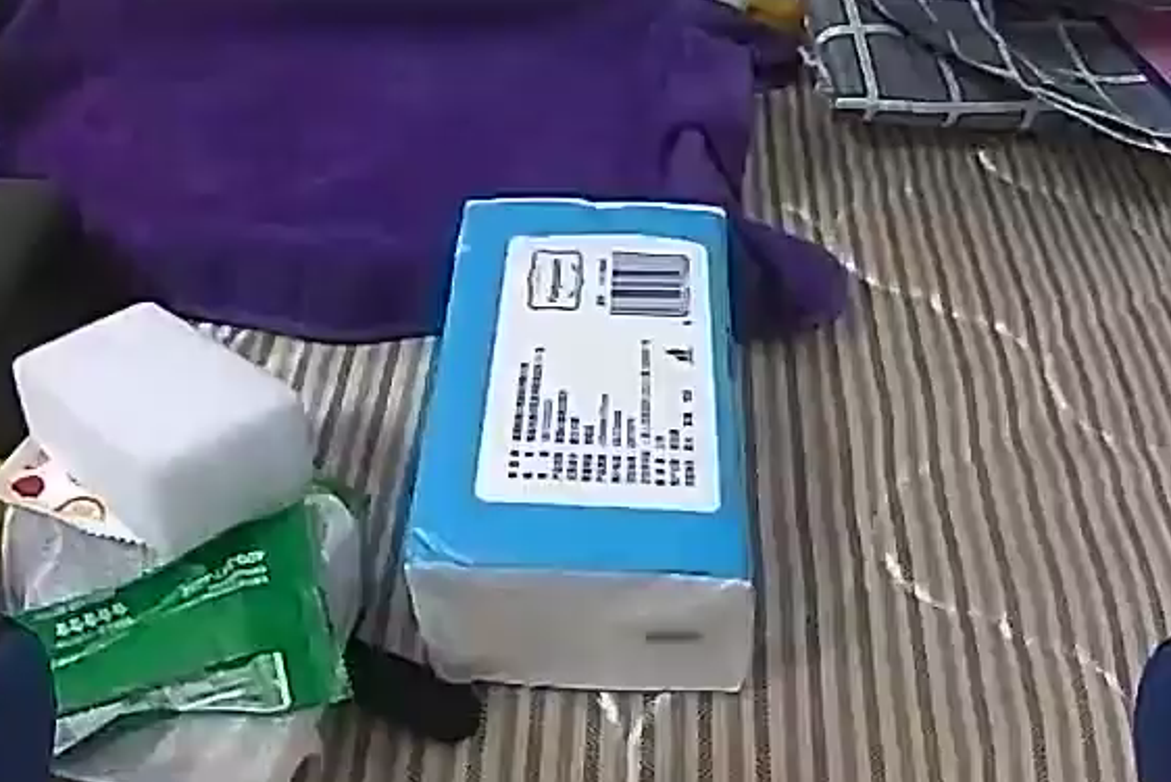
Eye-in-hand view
Would 'it's to the left of the blue tissue pack' be a correct hint for locating the white block @ x=167, y=430 in this photo?
Yes.

To find the blue tissue pack in the image after spotting the white block @ x=167, y=430, should I look left or right?
Right.

Suppose the right side of the image were blacked out. Would the part of the purple towel @ x=365, y=138 be hidden?
No.

From the viewpoint of someone looking out from the camera, is the green packet @ x=198, y=628 on their right or left?
Left.

